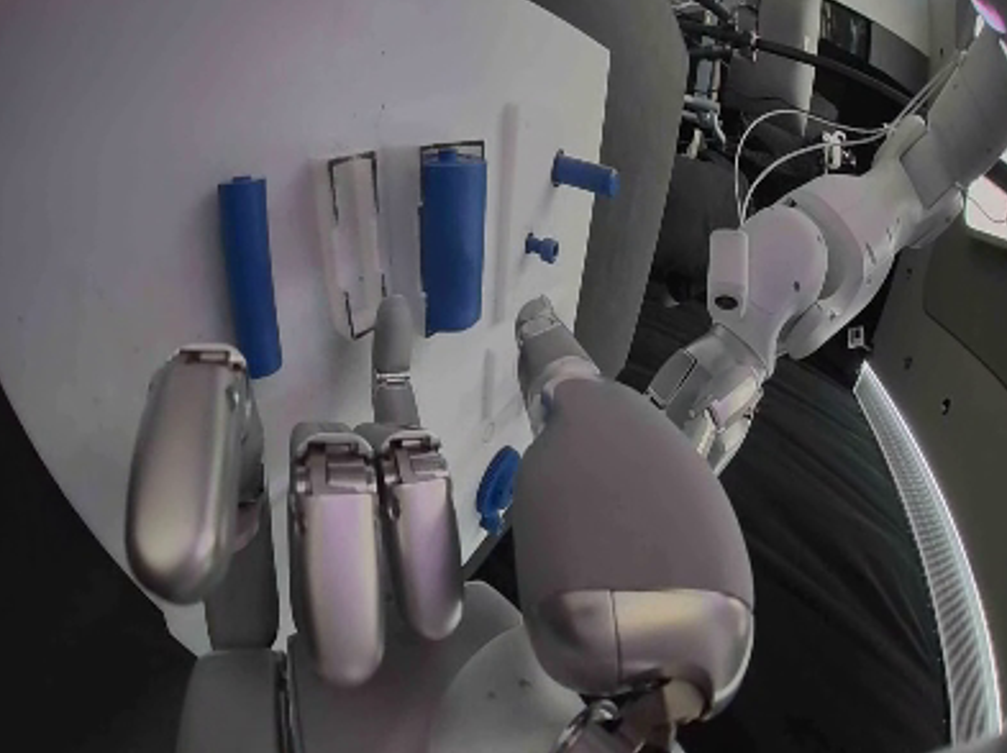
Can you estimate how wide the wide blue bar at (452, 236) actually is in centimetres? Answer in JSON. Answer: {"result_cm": 2.5}
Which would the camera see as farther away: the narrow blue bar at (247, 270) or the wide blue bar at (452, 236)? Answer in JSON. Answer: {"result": "wide blue bar"}
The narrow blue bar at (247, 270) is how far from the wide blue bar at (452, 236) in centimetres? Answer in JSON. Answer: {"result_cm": 7.5}
